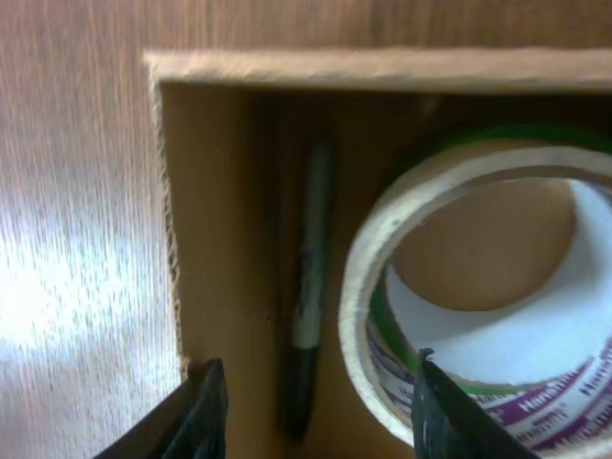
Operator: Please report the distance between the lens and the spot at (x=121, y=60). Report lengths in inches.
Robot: Depth: 6.6 inches.
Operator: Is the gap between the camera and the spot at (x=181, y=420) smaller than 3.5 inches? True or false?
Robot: true
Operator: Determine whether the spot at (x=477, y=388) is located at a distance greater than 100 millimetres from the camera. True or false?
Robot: true
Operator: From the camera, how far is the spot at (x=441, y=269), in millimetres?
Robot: Depth: 173 millimetres.
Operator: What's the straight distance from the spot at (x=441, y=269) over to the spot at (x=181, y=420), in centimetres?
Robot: It's about 13.2 centimetres.
